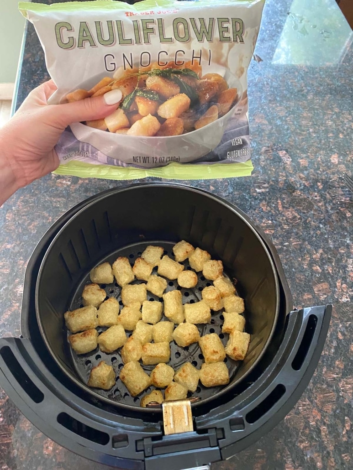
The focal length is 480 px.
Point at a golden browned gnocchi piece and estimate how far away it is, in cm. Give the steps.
Position in the image: (134, 378)
Opposite edges: (127, 362), (141, 391)
Span in pixels = sqrt((141 - 127)^2 + (391 - 362)^2) = 32 px
Real span ≈ 2.7 cm
Depth = focal length * real span / span in pixels = 480 * 2.7 / 32 = 40.5 cm
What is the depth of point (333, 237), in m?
0.482
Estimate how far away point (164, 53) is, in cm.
36.8
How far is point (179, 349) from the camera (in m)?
0.440
